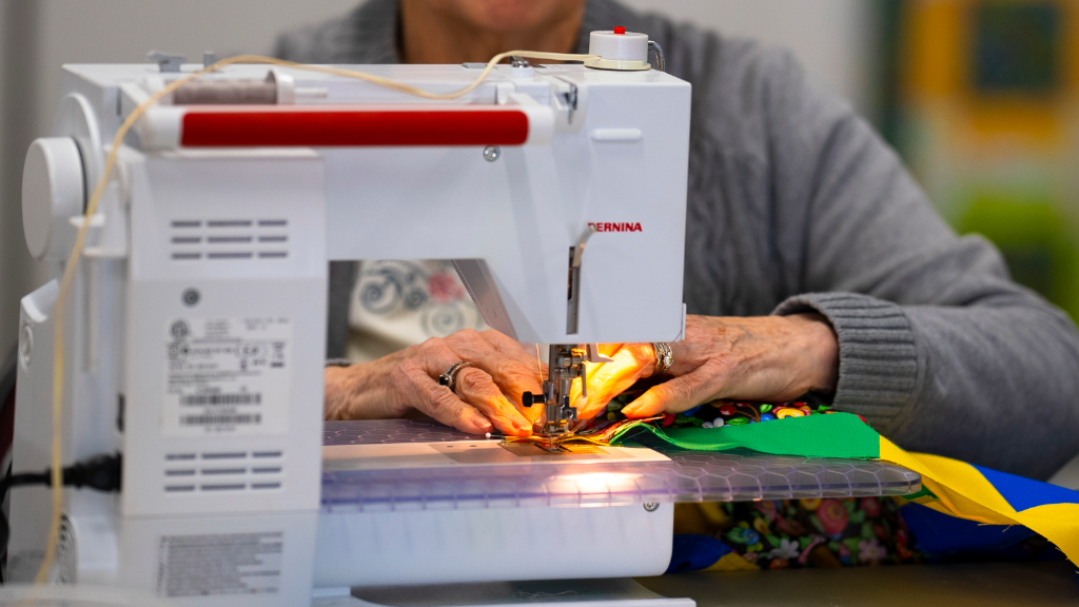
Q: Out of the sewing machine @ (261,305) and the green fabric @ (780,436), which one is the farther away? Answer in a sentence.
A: Given the sewing machine @ (261,305) and the green fabric @ (780,436), the farther one from the lens is the green fabric.
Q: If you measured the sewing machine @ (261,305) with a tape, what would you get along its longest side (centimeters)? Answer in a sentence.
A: Lengthwise, the sewing machine @ (261,305) comes in at around 44.6 cm.
